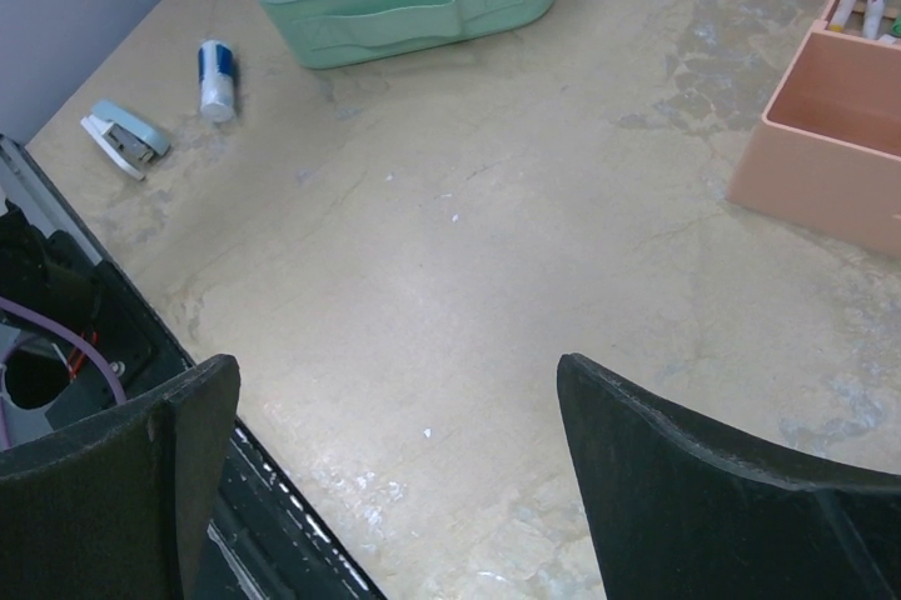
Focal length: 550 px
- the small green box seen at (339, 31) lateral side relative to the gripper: Left.
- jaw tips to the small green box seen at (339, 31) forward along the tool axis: 39.4 centimetres.
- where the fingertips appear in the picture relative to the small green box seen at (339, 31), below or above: Below.
